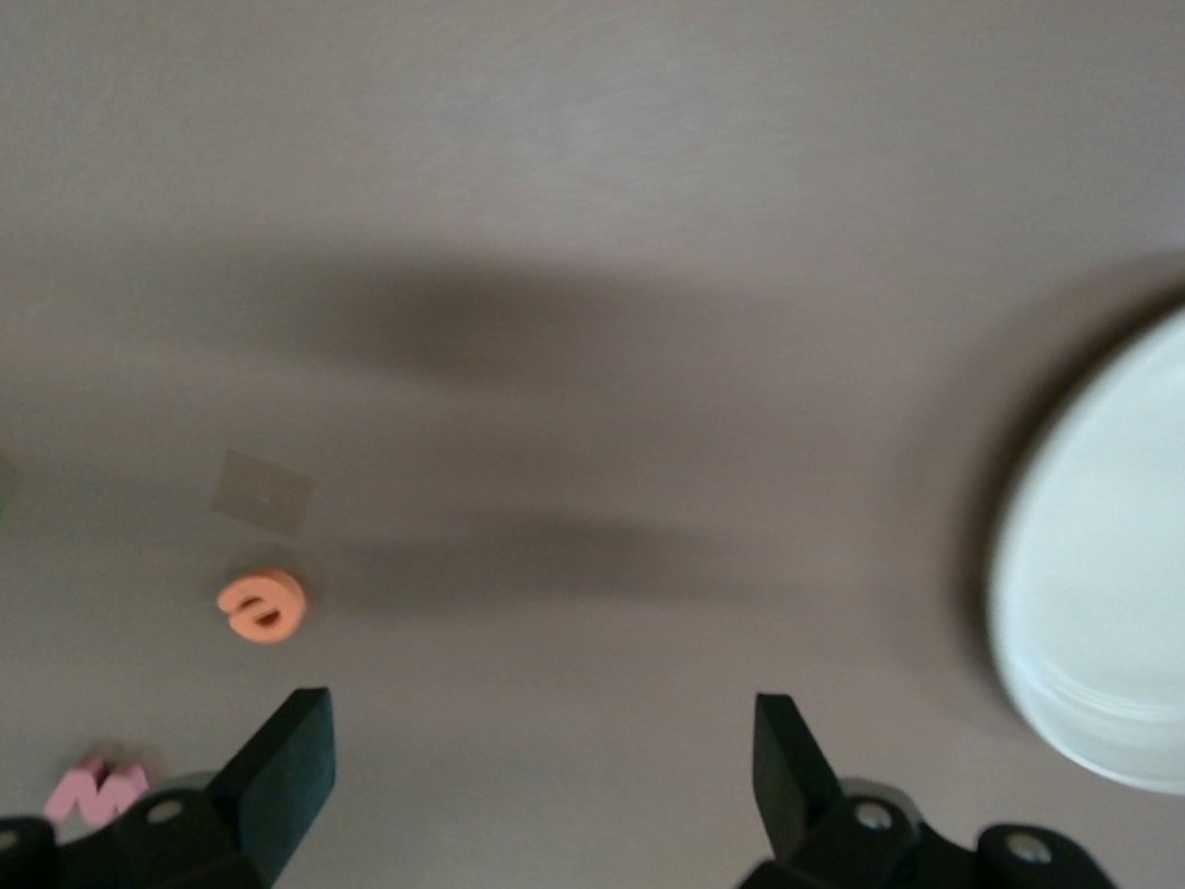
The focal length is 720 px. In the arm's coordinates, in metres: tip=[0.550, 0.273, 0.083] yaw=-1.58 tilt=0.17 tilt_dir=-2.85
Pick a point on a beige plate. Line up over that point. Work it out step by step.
Beige plate: pixel (1111, 610)
Going straight down, the gripper lands at: (549, 547)
Gap right in the image ≈ 0.208 m
Gap up in the image ≈ -0.030 m
Image right, in the arm's axes = (cos(yaw), sin(yaw)) = (cos(-1.58), sin(-1.58)) = (-0.009, -1.000)
Image up, in the arm's axes = (-sin(yaw), cos(yaw)) = (1.000, -0.009)
Move = gap right × image right + gap up × image up = 0.208 × (-0.009, -1.000) + (-0.030) × (1.000, -0.009) = (-0.032, -0.208) m
Goal = tip + move = (0.550, 0.273) + (-0.032, -0.208) = (0.518, 0.065) m
Length of the move = √((-0.032)² + (-0.208)²) = 0.210 m
Already lined up (within 0.02 m)? 0.210 ≥ 0.02, so no
